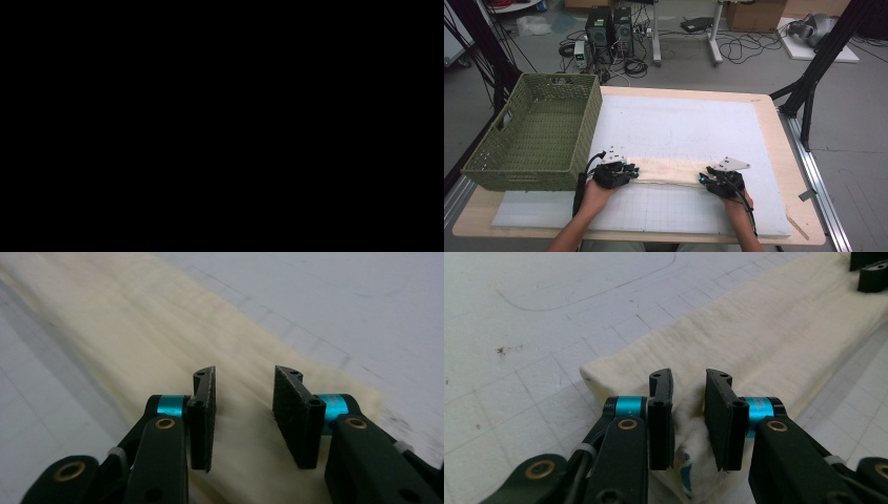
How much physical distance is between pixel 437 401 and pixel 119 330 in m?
0.19

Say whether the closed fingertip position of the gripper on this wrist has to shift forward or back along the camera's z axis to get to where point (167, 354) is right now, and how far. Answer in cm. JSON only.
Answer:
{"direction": "forward", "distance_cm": 2.2}

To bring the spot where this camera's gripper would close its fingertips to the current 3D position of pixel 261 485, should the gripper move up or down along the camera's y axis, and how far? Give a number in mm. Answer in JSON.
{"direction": "down", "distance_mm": 40}

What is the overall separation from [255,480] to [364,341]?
0.11 meters

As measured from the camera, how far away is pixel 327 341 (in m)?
0.15

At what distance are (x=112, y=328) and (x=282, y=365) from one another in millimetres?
106

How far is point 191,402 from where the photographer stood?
73 mm

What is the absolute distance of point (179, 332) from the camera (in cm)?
14.2

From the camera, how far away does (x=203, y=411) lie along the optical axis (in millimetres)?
70

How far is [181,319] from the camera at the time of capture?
14.8cm

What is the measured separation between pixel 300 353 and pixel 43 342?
0.512 ft

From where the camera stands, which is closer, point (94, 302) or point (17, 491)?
point (17, 491)

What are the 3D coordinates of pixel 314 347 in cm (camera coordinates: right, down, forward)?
(5.8, -1.9, 14.3)

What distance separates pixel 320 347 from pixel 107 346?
0.426 ft

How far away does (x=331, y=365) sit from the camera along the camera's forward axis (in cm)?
13.5

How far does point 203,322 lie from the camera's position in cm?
14.9

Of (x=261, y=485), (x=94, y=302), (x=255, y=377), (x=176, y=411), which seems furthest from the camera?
(x=94, y=302)

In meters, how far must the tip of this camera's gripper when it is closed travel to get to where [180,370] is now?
0.03

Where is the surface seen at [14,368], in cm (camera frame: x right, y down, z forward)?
(-11.6, -0.5, 12.7)

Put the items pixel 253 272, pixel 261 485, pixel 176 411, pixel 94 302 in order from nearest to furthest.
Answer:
1. pixel 176 411
2. pixel 261 485
3. pixel 94 302
4. pixel 253 272

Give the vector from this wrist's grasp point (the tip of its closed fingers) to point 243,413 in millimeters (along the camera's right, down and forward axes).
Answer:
(2, 12, 4)

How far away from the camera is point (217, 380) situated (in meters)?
0.13

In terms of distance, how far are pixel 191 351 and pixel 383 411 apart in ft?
0.36

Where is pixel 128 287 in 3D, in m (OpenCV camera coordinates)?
(-0.067, -0.065, 0.162)

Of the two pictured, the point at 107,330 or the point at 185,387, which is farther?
the point at 107,330

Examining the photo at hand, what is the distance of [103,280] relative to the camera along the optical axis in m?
0.17

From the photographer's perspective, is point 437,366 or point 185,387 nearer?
point 185,387
